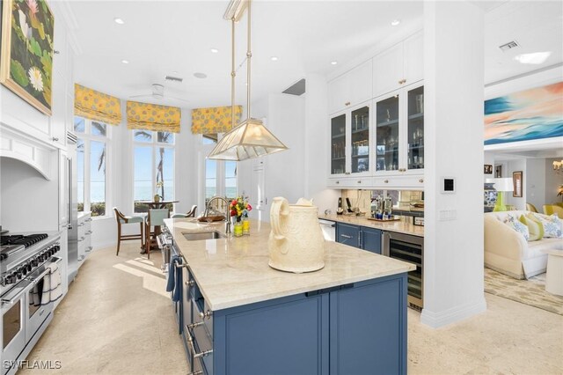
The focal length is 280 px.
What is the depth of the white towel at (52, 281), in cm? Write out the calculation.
Endpoints: (52, 261), (52, 301)
Physical span ≈ 32.3 cm
Apparent span = 301 − 261 = 40 px
Distance = focal length × physical span ÷ apparent span = 280 × 32.3 ÷ 40 = 226.1 cm
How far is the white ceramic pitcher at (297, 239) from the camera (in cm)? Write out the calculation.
Endpoints: (300, 198), (300, 273)
Physical span ≈ 37.0 cm
Apparent span = 273 − 198 = 75 px
Distance = focal length × physical span ÷ apparent span = 280 × 37.0 ÷ 75 = 138.1 cm
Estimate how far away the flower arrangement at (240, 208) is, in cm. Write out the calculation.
Endpoints: (240, 196), (240, 221)
Physical span ≈ 21.4 cm
Apparent span = 221 − 196 = 25 px
Distance = focal length × physical span ÷ apparent span = 280 × 21.4 ÷ 25 = 239.7 cm
